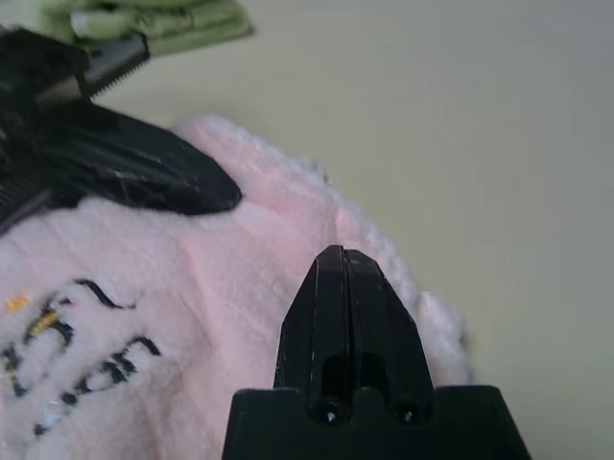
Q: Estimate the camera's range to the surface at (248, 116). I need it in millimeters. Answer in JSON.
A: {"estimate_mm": 244}
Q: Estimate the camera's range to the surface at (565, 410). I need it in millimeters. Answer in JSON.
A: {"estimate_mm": 118}
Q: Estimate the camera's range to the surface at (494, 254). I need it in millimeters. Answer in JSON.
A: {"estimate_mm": 159}
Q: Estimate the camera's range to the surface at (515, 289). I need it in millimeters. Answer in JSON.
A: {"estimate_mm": 147}
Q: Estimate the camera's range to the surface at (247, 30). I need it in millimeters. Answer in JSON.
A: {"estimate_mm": 330}
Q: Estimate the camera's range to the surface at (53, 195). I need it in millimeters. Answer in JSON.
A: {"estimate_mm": 151}
